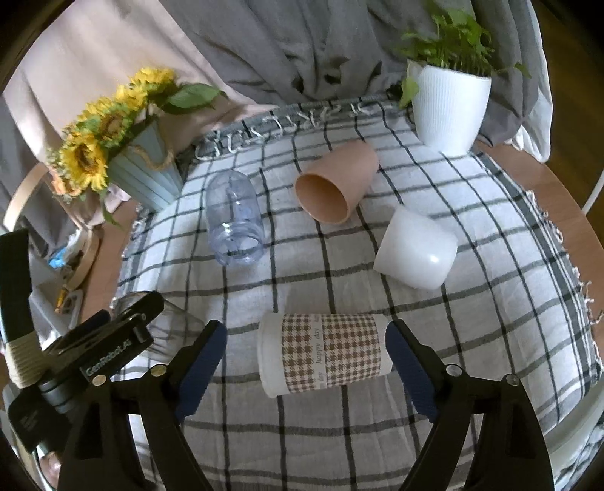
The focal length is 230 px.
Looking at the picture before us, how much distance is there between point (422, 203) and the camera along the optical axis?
26.3cm

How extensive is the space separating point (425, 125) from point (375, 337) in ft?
1.12

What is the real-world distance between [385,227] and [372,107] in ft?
1.02

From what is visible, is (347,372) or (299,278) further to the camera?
(299,278)

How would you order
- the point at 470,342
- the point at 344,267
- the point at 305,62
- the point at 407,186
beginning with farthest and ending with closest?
the point at 305,62 → the point at 407,186 → the point at 344,267 → the point at 470,342

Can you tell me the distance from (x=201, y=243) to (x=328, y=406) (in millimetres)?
266

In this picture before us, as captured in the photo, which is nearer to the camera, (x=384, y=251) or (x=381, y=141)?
(x=384, y=251)

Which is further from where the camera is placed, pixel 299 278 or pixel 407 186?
pixel 407 186

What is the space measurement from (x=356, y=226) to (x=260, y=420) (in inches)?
9.14

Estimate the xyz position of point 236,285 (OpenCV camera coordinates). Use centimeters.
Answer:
(-8.0, 3.0, 26.0)

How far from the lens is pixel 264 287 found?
250 millimetres

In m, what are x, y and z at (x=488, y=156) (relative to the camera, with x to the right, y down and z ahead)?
(0.315, -0.179, 0.279)

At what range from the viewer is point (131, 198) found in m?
0.49

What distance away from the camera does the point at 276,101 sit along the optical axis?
43.4cm

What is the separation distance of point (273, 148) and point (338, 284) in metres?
0.31

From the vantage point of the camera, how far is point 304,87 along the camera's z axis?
1.211 ft

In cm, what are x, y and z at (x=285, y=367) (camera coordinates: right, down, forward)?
(-1.3, 7.1, 14.1)

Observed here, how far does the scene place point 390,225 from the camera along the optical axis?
7.08 inches

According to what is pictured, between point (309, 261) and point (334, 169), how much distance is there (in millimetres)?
103

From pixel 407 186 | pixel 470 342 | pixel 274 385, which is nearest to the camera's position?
pixel 274 385

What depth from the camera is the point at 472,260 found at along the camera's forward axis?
0.21 metres

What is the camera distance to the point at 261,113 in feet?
1.35

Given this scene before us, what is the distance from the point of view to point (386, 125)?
1.238 ft
